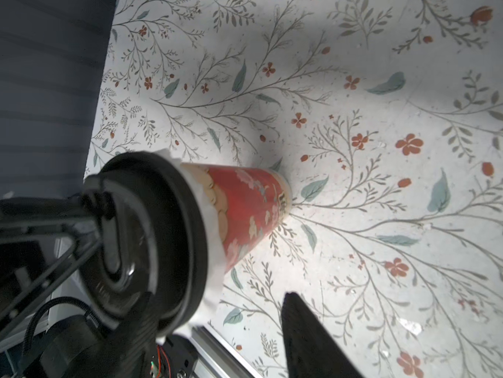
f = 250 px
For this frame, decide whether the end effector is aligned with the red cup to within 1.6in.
yes
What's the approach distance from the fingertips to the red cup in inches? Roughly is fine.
3in from the fingertips.
